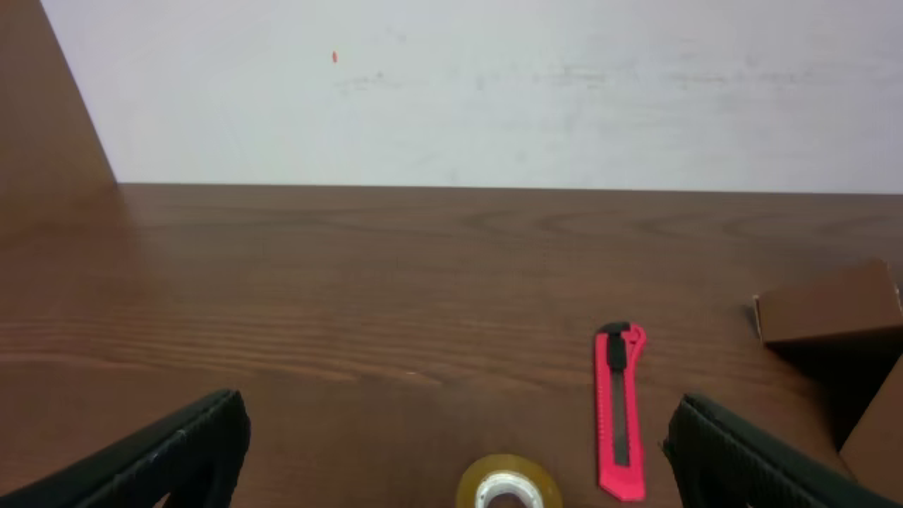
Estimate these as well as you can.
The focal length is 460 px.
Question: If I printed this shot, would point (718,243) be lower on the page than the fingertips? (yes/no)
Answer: No.

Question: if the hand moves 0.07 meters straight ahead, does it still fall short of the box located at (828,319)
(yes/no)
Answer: yes

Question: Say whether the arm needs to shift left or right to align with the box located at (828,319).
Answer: Easy: right.

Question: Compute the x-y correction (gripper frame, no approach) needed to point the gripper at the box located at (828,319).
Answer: Shift 0.232 meters right and 0.087 meters down.

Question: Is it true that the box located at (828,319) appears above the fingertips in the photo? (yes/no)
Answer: Yes.

